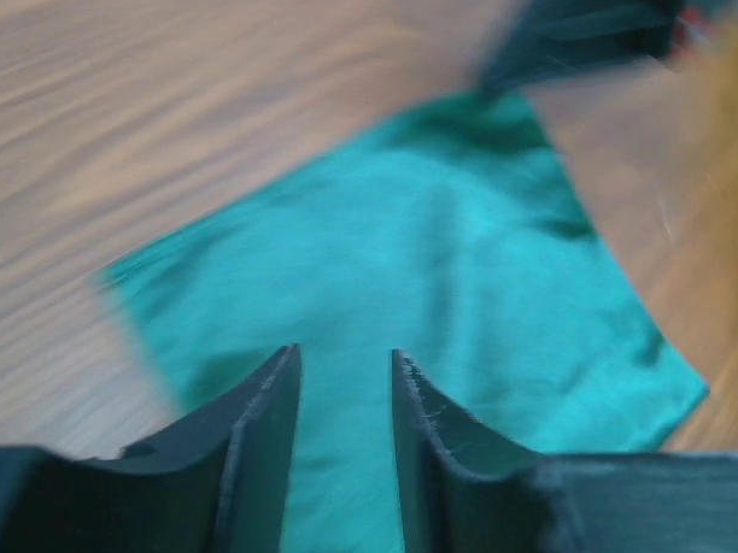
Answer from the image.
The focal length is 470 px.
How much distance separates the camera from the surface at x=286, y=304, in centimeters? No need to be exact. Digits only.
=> 23
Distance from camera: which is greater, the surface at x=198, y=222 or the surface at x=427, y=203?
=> surface at x=427, y=203
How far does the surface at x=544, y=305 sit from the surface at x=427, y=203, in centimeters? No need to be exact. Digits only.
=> 9
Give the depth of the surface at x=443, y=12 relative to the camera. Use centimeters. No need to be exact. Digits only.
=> 30
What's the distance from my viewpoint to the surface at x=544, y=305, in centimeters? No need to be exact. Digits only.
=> 27
